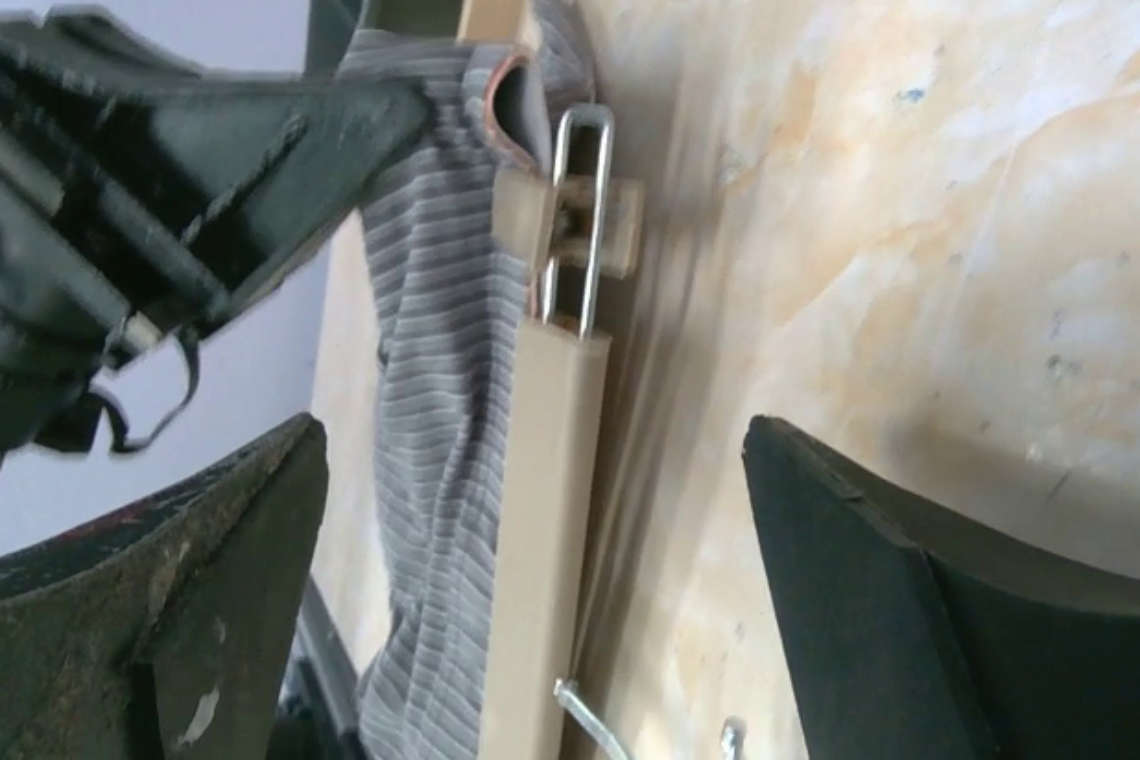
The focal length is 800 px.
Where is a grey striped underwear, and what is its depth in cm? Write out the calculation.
Position in the image: (449, 285)
Edge pixels: (464, 45), (485, 663)
Apparent size = √((485 - 464)² + (663 - 45)²) = 618 px
True size ≈ 18.0 cm
Distance = focal length · true size / apparent size = 800 · 18.0 / 618 = 23.3 cm
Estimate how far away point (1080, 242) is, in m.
0.121
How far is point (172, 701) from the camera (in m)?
0.085
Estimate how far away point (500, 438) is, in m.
0.236
